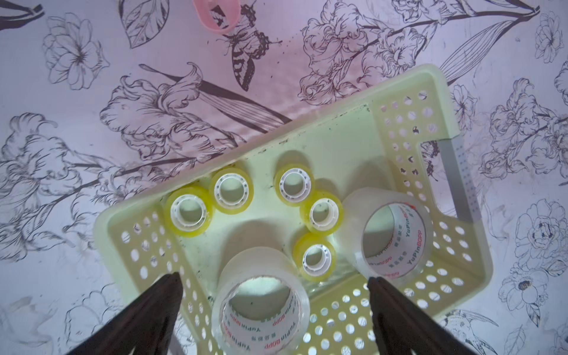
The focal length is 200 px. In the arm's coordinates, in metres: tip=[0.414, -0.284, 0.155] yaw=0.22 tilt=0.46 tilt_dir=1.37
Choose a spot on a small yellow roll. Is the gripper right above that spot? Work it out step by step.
Small yellow roll: pixel (312, 243)
Where the gripper would land: (251, 214)
Error right in the picture ≈ 0.069 m
Error up in the picture ≈ -0.031 m
Picture right, in the arm's axes = (cos(yaw), sin(yaw)) = (cos(0.22), sin(0.22)) = (0.976, 0.218)
Picture up, in the arm's axes = (-sin(yaw), cos(yaw)) = (-0.218, 0.976)
Move = error right × picture right + error up × picture up = 0.069 × (0.976, 0.218) + (-0.031) × (-0.218, 0.976) = (0.074, -0.015) m
New position = tip + move = (0.414, -0.284) + (0.074, -0.015) = (0.488, -0.299) m
Distance to move = √(0.074² + (-0.015)²) = 0.076 m
Lined up (within 0.02 m)? 0.076 ≥ 0.02, so no
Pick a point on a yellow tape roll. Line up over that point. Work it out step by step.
Yellow tape roll: pixel (231, 205)
Where the gripper would land: (251, 214)
Error right in the picture ≈ -0.021 m
Error up in the picture ≈ 0.014 m
Picture right, in the arm's axes = (cos(yaw), sin(yaw)) = (cos(0.22), sin(0.22)) = (0.976, 0.218)
Picture up, in the arm's axes = (-sin(yaw), cos(yaw)) = (-0.218, 0.976)
Move = error right × picture right + error up × picture up = -0.021 × (0.976, 0.218) + 0.014 × (-0.218, 0.976) = (-0.024, 0.009) m
New position = tip + move = (0.414, -0.284) + (-0.024, 0.009) = (0.390, -0.275) m
Distance to move = √((-0.024)² + 0.009²) = 0.026 m
Lined up before moving (within 0.02 m)? 0.026 ≥ 0.02, so no
